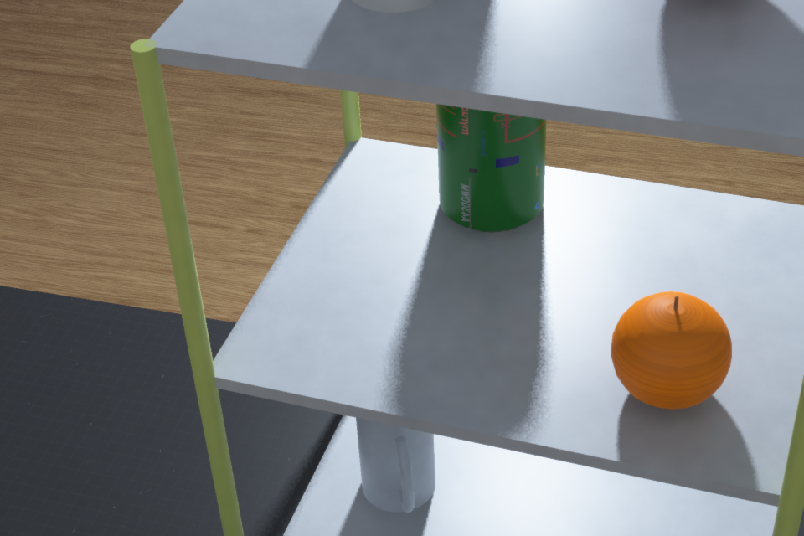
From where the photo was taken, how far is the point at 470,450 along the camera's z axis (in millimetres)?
1281

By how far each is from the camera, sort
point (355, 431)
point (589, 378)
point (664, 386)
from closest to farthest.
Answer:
1. point (664, 386)
2. point (589, 378)
3. point (355, 431)

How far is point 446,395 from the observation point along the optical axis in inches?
37.81

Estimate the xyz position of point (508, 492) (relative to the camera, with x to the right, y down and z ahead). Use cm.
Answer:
(9.5, 19.9, 124.1)

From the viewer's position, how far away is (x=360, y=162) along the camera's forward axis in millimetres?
1178

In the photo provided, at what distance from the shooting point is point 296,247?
109.4cm

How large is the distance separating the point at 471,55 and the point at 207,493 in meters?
0.62

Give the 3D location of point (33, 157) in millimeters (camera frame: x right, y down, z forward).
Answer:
(-781, -235, 2952)

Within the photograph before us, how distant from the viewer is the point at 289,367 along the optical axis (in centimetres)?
98.9

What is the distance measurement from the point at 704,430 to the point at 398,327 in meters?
0.23

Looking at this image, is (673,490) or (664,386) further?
(673,490)

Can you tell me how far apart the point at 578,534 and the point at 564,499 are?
0.134 feet

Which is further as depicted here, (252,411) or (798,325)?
(252,411)

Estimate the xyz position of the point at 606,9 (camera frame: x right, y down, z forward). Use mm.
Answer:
(121, -153, 826)

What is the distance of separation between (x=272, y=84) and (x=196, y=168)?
1.134ft

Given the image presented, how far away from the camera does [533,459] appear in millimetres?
1270

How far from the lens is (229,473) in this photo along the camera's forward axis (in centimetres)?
104.7

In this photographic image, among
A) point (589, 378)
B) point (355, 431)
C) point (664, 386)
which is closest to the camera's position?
point (664, 386)

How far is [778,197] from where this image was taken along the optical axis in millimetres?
2733

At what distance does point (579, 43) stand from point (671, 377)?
0.23 metres

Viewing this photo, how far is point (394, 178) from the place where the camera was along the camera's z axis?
45.62 inches

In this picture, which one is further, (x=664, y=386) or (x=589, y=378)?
(x=589, y=378)
